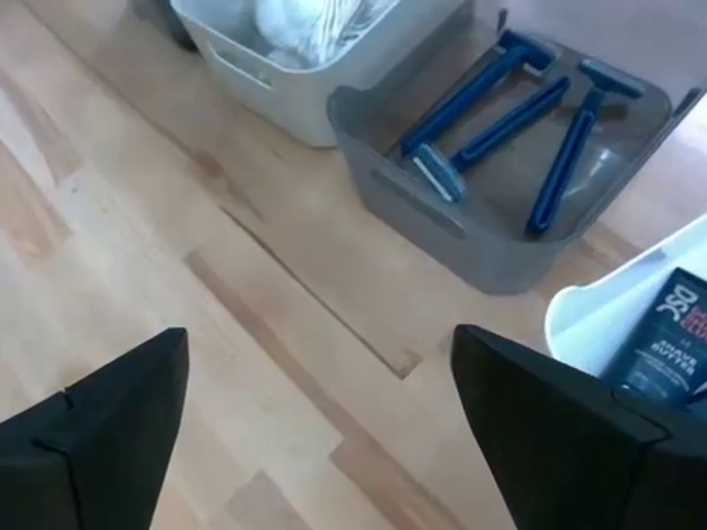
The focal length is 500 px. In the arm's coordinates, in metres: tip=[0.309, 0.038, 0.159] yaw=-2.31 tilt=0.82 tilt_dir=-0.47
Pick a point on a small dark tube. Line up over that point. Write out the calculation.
Small dark tube: at (697, 330)
Spot straight below the gripper: (394, 434)
Error right in the picture: about 0.146 m
Error up in the picture: about 0.043 m
Picture right, in the arm's axes = (cos(yaw), sin(yaw)) = (cos(-2.31), sin(-2.31)) = (-0.674, -0.739)
Picture up, in the arm's axes = (-sin(yaw), cos(yaw)) = (0.739, -0.674)
Move = error right * picture right + error up * picture up = 0.146 * (-0.674, -0.739) + 0.043 * (0.739, -0.674) = (-0.067, -0.137) m
Goal = tip + move = (0.309, 0.038) + (-0.067, -0.137) = (0.242, -0.099) m
Length of the move = sqrt((-0.067)^2 + (-0.137)^2) = 0.153 m
Lined up before moving (within 0.02 m)? 0.153 >= 0.02, so no
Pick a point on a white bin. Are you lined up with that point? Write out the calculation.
White bin: at (285, 93)
Spot straight below the gripper: (394, 434)
Error right in the picture: about -0.044 m
Error up in the picture: about 0.187 m
Picture right, in the arm's axes = (cos(yaw), sin(yaw)) = (cos(-2.31), sin(-2.31)) = (-0.674, -0.739)
Picture up, in the arm's axes = (-sin(yaw), cos(yaw)) = (0.739, -0.674)
Move = error right * picture right + error up * picture up = -0.044 * (-0.674, -0.739) + 0.187 * (0.739, -0.674) = (0.168, -0.094) m
Goal = tip + move = (0.309, 0.038) + (0.168, -0.094) = (0.477, -0.056) m
Length of the move = sqrt(0.168^2 + (-0.094)^2) = 0.193 m
Lined up (within 0.02 m)? 0.193 >= 0.02, so no
